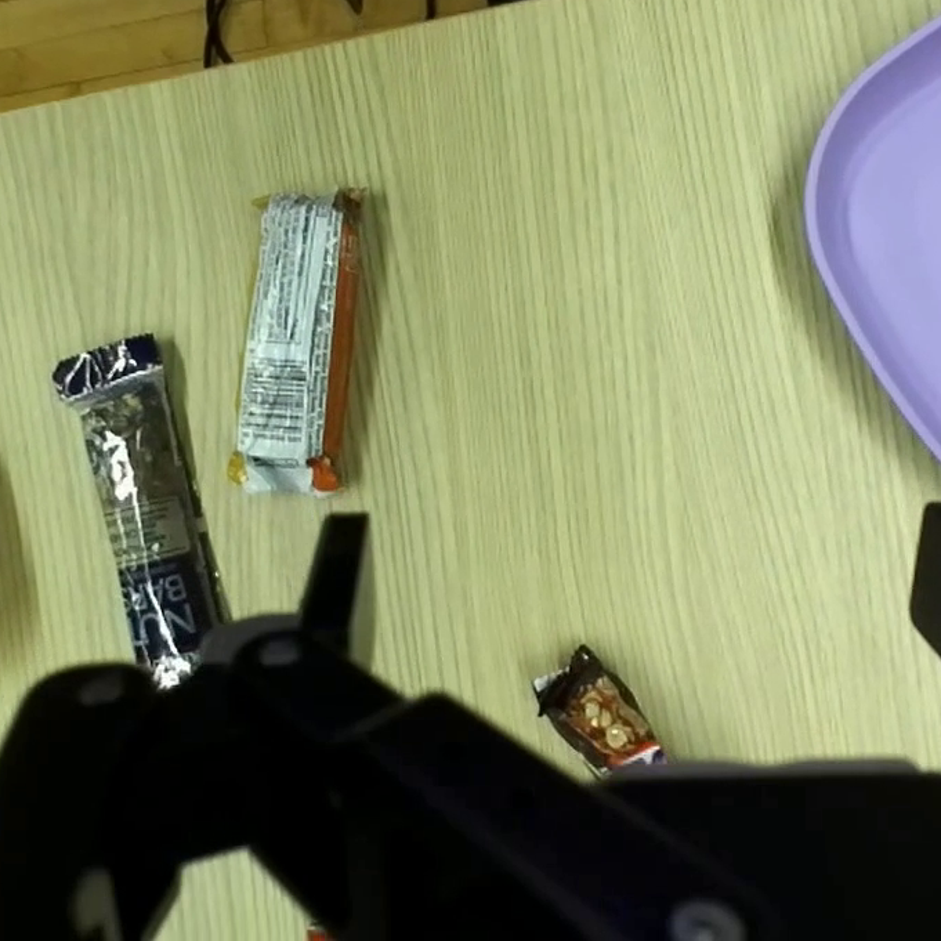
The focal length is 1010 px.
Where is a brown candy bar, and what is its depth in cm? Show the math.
Position in the image: (599, 713)
Edges: (571, 746), (630, 691)
Size in the image = √((630 − 571)² + (746 − 691)²) = 81 px
Real size ≈ 3.1 cm
Distance from the camera = focal length × real size / size in the image = 1010 × 3.1 / 81 = 38.7 cm
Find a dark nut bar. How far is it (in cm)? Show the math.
Position in the image: (144, 500)
Edges: (105, 524), (197, 496)
Size in the image = √((197 − 105)² + (524 − 496)²) = 96 px
Real size ≈ 3.7 cm
Distance from the camera = focal length × real size / size in the image = 1010 × 3.7 / 96 = 38.9 cm
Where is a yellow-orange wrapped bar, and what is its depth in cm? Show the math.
Position in the image: (295, 339)
Edges: (282, 492), (315, 194)
Size in the image = √((315 − 282)² + (492 − 194)²) = 300 px
Real size ≈ 11.7 cm
Distance from the camera = focal length × real size / size in the image = 1010 × 11.7 / 300 = 39.4 cm
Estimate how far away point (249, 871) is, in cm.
41.6
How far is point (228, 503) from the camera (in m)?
0.42
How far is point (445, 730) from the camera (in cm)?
9.4
